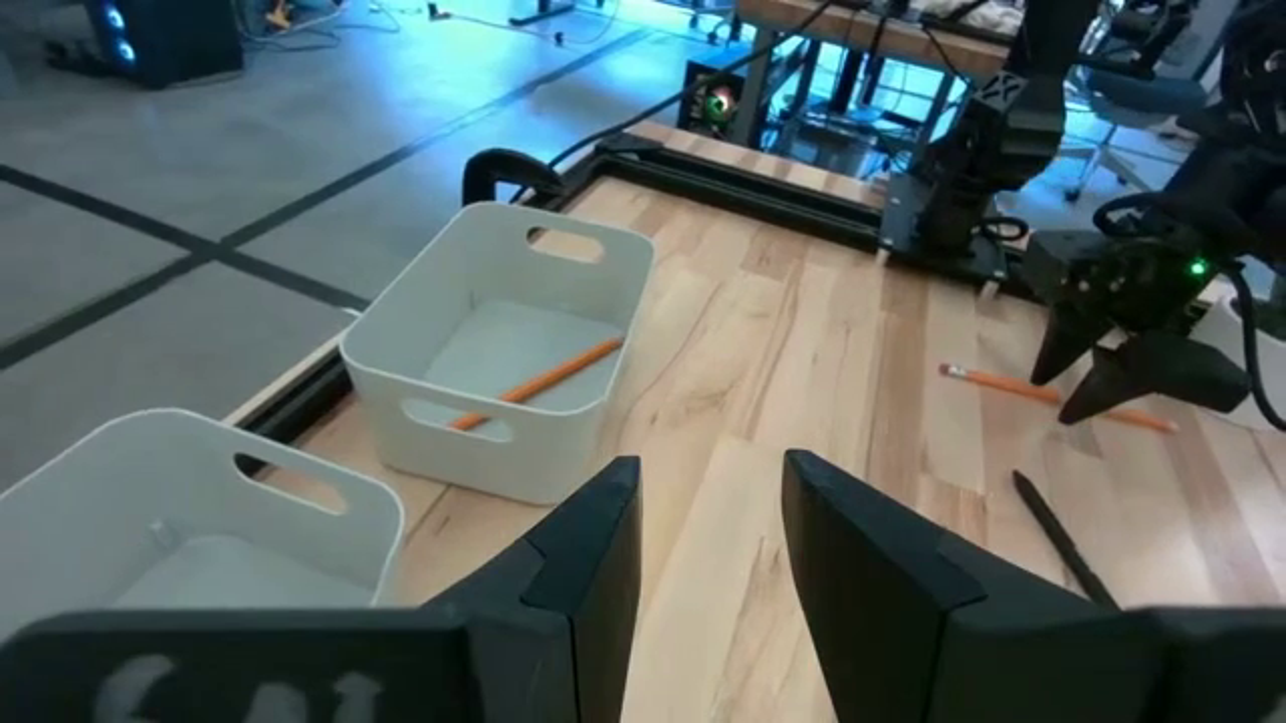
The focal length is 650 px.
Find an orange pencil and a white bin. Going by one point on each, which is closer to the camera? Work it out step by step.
Orange pencil: pixel (551, 378), depth ~ 44.1 cm
White bin: pixel (493, 310), depth ~ 49.6 cm
Comparison: 44.1 < 49.6
Closer: orange pencil
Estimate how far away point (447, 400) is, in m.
0.316
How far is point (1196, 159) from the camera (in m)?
0.399
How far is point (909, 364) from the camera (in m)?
0.525
